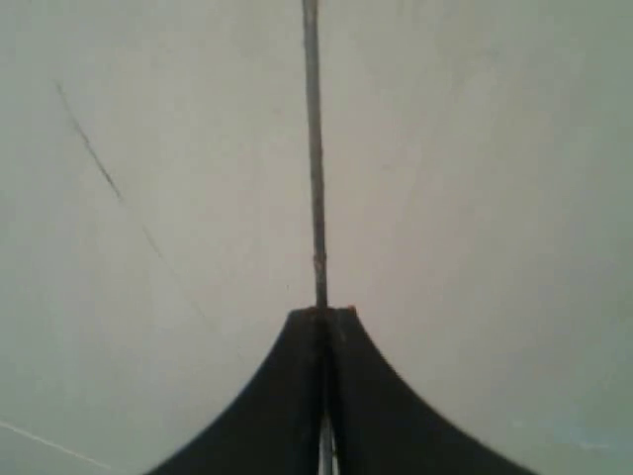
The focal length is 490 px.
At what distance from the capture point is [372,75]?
0.628 feet

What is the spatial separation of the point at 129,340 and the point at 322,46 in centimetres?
25.5

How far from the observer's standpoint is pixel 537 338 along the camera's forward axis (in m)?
0.248

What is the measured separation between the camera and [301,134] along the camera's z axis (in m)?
0.215

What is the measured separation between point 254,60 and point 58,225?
171mm

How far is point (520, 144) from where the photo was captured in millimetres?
192

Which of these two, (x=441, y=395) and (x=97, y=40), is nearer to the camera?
(x=97, y=40)

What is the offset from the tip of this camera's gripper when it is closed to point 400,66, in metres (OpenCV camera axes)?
(0.031, -0.089, 0.067)

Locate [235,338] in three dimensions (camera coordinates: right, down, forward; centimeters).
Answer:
(-5.1, 7.9, 31.3)

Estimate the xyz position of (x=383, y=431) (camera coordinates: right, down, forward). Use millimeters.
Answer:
(9, 30, 68)

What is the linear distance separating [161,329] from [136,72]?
7.00 inches

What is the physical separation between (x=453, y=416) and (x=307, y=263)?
13.7cm

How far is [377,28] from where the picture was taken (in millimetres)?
181

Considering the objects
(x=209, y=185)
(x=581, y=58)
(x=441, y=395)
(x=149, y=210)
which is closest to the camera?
(x=581, y=58)

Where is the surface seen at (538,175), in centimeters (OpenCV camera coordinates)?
(9.0, -1.6, 19.8)

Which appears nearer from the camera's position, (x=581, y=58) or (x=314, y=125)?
(x=581, y=58)

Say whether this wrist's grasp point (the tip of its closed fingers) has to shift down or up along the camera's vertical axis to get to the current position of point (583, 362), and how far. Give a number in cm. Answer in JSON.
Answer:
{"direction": "down", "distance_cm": 4.2}

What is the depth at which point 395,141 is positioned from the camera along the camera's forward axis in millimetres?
205

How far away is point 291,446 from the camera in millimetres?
64

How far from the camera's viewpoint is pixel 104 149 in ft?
0.818

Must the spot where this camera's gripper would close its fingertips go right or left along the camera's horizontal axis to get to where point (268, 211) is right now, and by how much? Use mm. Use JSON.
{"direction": "left", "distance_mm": 25}

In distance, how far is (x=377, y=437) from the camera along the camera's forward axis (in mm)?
66

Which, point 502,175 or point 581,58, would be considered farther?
point 502,175

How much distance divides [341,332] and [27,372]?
0.404 metres

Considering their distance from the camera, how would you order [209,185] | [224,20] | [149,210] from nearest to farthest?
[224,20] → [209,185] → [149,210]

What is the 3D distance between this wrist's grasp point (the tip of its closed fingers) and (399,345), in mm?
170

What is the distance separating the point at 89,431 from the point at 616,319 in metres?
0.427
